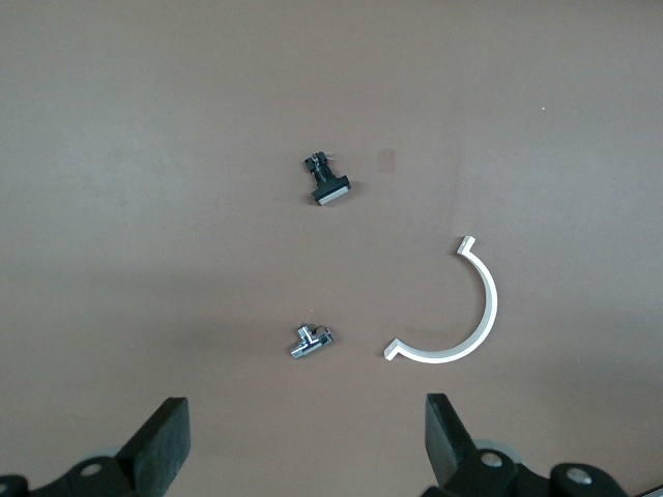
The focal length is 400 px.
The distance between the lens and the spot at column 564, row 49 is 51.2cm.
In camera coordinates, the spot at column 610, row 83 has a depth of 51.3cm.
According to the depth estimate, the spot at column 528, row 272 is 53.3cm from the camera.
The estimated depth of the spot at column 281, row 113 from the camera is 53.0cm.
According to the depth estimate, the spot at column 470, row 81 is 51.9cm from the camera.
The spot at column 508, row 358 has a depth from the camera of 54.1cm.
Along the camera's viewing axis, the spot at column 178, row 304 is 55.2cm out.
